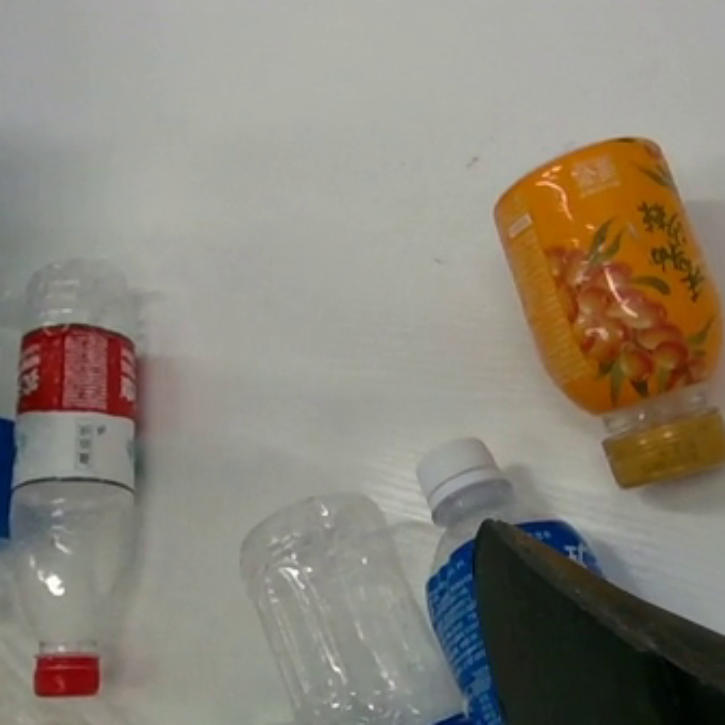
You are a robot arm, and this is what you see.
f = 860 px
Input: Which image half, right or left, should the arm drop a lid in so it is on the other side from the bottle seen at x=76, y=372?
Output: Right.
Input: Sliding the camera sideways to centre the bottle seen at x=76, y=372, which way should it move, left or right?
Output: Left.
